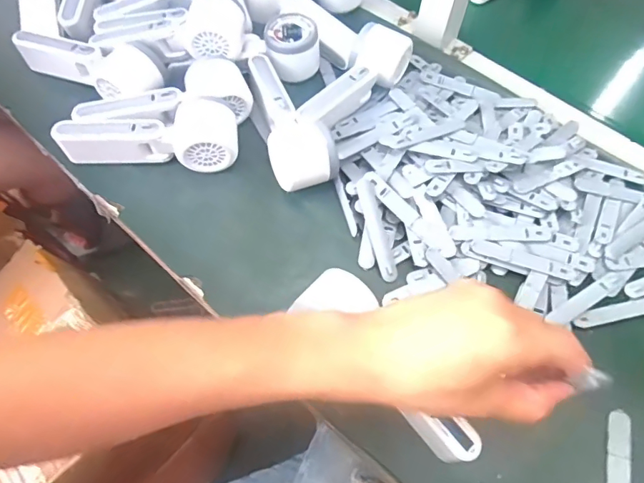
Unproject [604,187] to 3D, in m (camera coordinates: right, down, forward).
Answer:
(0.288, -0.056, 0.488)

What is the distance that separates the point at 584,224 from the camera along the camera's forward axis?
465 millimetres

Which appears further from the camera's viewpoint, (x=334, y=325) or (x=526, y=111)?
(x=526, y=111)

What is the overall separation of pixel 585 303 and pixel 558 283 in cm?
2.7

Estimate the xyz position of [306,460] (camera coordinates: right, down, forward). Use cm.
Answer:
(-1.5, 21.8, 49.2)

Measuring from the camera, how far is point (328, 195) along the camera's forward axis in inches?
18.63

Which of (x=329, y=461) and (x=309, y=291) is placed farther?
(x=329, y=461)

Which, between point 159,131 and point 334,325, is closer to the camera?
point 334,325

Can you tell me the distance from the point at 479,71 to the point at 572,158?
6.20 inches

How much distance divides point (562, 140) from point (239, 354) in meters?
0.415

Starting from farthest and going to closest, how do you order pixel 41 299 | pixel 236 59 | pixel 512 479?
pixel 41 299 → pixel 236 59 → pixel 512 479

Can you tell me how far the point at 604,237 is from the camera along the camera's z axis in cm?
45.9

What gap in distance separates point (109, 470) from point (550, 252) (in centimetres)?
57.3

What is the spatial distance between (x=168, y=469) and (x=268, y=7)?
679 millimetres

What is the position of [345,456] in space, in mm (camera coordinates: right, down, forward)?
(22, 202, 464)

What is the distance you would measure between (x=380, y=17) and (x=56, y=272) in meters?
0.549

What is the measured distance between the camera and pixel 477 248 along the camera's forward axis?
440 mm

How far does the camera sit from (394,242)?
454 mm

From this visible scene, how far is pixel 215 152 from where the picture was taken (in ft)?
1.510

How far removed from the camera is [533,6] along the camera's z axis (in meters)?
0.718

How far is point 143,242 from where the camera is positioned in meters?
0.451

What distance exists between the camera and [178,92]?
18.64 inches

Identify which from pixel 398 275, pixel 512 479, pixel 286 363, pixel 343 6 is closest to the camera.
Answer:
pixel 286 363
